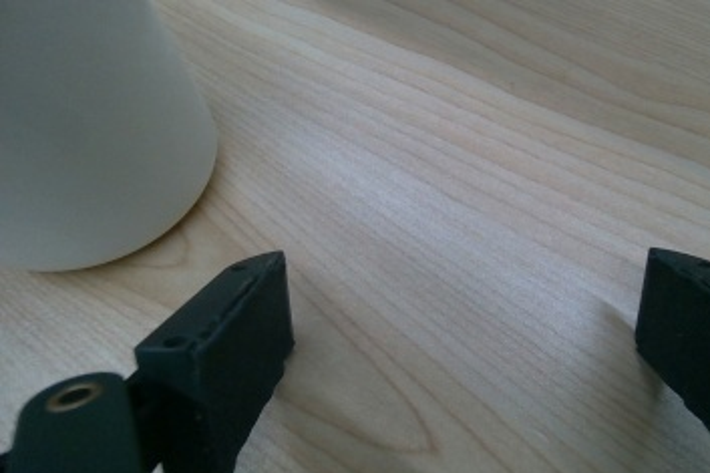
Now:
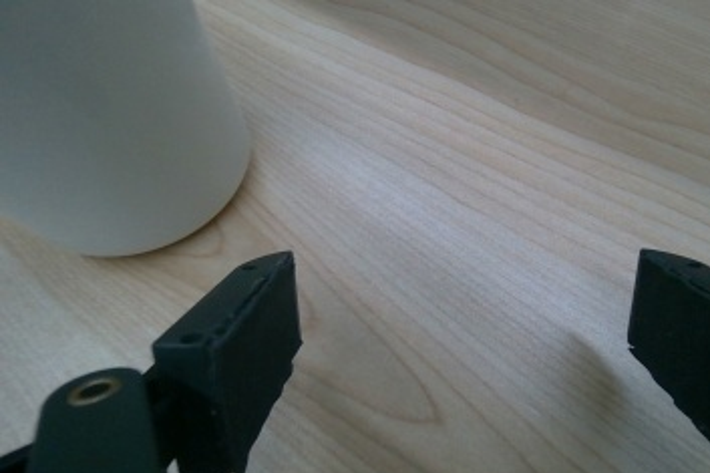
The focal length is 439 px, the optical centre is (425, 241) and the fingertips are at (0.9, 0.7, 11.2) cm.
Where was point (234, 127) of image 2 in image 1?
[197, 121]
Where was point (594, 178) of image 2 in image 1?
[600, 168]
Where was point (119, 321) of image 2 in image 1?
[70, 344]
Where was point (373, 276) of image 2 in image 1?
[356, 285]
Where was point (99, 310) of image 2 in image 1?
[47, 333]
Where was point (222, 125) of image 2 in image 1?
[182, 120]
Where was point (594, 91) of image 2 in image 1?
[597, 72]
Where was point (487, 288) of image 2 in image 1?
[485, 295]
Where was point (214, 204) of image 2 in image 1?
[179, 207]
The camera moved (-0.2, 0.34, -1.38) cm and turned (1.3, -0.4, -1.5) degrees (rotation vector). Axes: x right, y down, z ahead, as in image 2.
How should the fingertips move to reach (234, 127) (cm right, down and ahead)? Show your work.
In image 1: (197, 121)
Lens distortion: small
Corrected for the turn = (197, 121) rotated by (-1.3, 0.4, 1.5) degrees = (205, 126)
Disparity in x = 205 − 234 = -29 px
Pixels from centre = 205 − 425 = -220 px
Depth = (focal length × move right − pixels from centre × move ahead) ÷ disparity = (439 × (-0.2) − (-220) × (-1.38)) ÷ (-29) = (-87.8 − 303.6) ÷ (-29) = -391.4 ÷ (-29) = 13.5 cm
Right of the camera = (x − centre x) × depth ÷ focal length = (234 − 425) × 13.5 ÷ 439 = -5.9 cm
Down from the camera = (y − centre y) × depth ÷ focal length = (127 − 241) × 13.5 ÷ 439 = -3.5 cm
From the fingertips = (right, down, depth) − fingertips = (-5.9, -3.5, 13.5) − (0.9, 0.7, 11.2) = (-6.8, -4.2, 2.3) cm
If I closed now, would that point be between the fingertips? no
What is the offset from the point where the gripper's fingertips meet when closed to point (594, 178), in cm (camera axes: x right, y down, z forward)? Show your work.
In image 1: (600, 168)
Lens distortion: small
Corrected for the turn = (600, 168) rotated by (-1.3, 0.4, 1.5) degrees = (605, 183)
Disparity in x = 605 − 594 = 11 px
Pixels from centre = 605 − 425 = 180 px
Depth = (focal length × move right − pixels from centre × move ahead) ÷ disparity = (439 × (-0.2) − 180 × (-1.38)) ÷ 11 = (-87.8 − (-248.4)) ÷ 11 = 160.6 ÷ 11 = 14.6 cm
Right of the camera = (x − centre x) × depth ÷ focal length = (594 − 425) × 14.6 ÷ 439 = 5.6 cm
Down from the camera = (y − centre y) × depth ÷ focal length = (178 − 241) × 14.6 ÷ 439 = -2.1 cm
From the fingertips = (right, down, depth) − fingertips = (5.6, -2.1, 14.6) − (0.9, 0.7, 11.2) = (4.7, -2.8, 3.4) cm
If I closed now, would that point be between the fingertips? no
